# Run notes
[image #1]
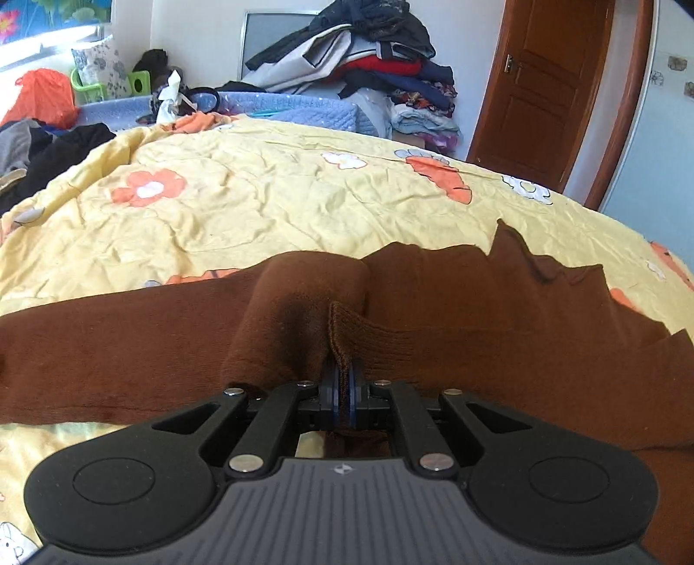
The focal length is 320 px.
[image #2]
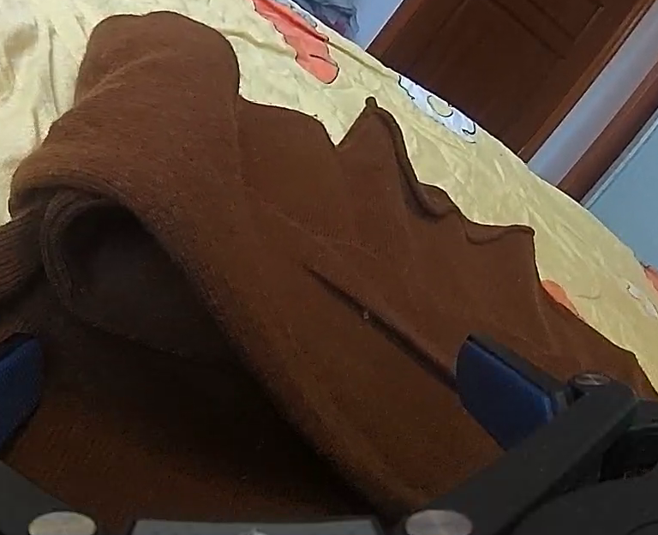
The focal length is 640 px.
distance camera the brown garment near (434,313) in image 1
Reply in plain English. Maybe 21.7 cm.
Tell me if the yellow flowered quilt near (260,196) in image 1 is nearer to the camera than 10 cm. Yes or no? No.
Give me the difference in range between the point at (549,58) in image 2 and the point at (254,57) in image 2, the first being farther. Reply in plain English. 218.1 cm, approximately.
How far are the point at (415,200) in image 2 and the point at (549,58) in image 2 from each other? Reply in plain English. I'd say 255.2 cm.
